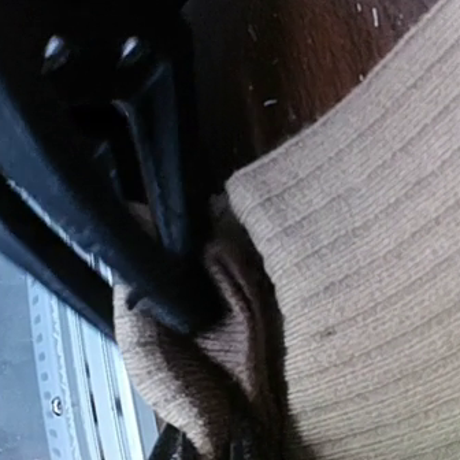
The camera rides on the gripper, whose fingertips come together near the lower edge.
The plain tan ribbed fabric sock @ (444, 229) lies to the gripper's right.
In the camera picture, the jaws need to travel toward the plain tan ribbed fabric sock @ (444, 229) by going up.
